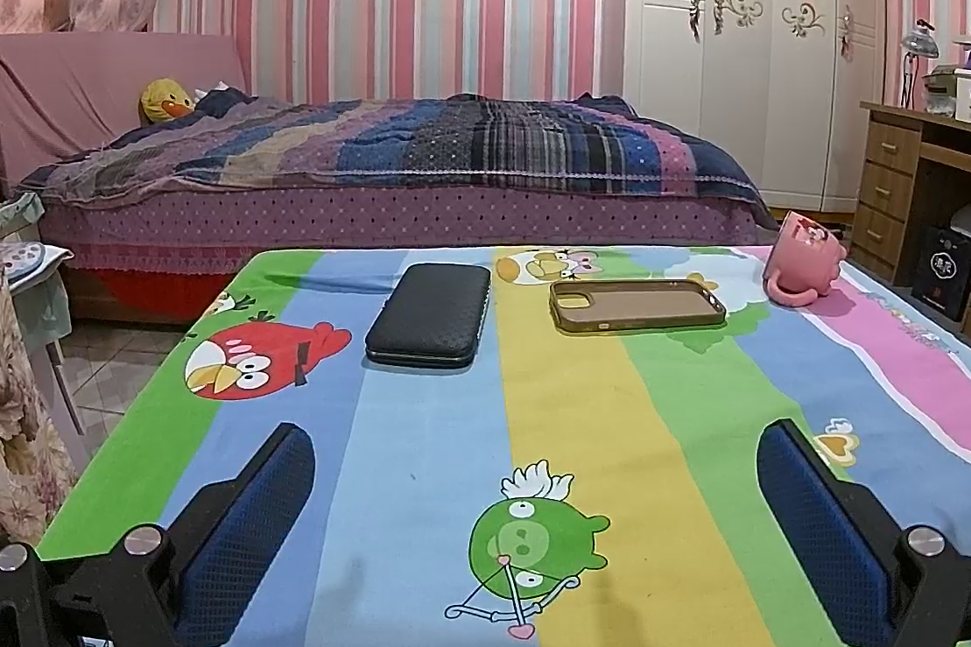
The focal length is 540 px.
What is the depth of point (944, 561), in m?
0.054
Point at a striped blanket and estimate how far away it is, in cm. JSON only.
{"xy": [598, 137], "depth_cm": 129.0}
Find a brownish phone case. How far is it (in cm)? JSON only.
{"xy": [622, 306], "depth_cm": 46.7}
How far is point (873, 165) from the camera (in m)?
2.063
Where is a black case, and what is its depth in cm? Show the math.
Position in the image: (432, 314)
Endpoints: (380, 311), (483, 319)
Span in pixels = √((483 − 380)² + (319 − 311)²) = 103 px
Real span ≈ 8.3 cm
Depth = focal length × real span / span in pixels = 540 × 8.3 / 103 = 43.5 cm
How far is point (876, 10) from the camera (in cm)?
236.0
